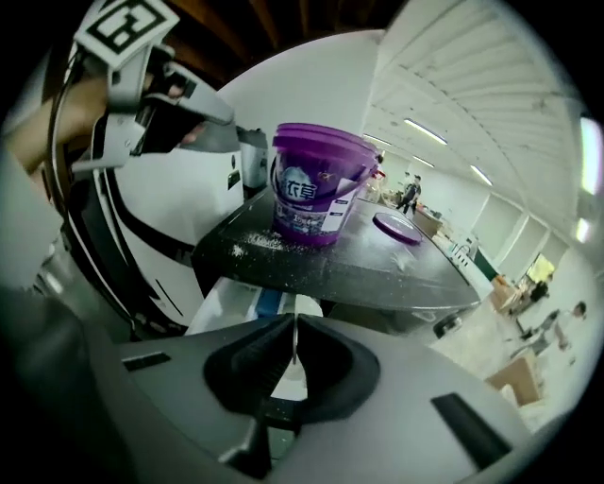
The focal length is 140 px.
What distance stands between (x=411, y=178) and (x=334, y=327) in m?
6.53

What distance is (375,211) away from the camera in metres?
0.48

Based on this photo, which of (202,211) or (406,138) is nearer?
(202,211)

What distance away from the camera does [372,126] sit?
3302 millimetres

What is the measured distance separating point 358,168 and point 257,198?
10.71 inches

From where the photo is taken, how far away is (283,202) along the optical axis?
0.21 metres

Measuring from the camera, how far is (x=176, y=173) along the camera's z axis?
0.859 feet

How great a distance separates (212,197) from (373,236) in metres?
0.45

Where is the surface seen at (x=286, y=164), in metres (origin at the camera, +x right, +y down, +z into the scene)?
(-0.016, -0.108, 0.172)

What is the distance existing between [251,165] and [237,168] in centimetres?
45.3

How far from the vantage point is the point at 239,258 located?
0.18m

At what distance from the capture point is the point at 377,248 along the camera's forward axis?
10.36 inches

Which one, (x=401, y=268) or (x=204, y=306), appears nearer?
(x=204, y=306)

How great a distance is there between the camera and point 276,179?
7.88 inches

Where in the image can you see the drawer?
(247,307)

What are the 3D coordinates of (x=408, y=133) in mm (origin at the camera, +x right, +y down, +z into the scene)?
(3167, -3230, 2861)

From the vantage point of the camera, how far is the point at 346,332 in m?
0.08

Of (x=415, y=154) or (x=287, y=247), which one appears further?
(x=415, y=154)
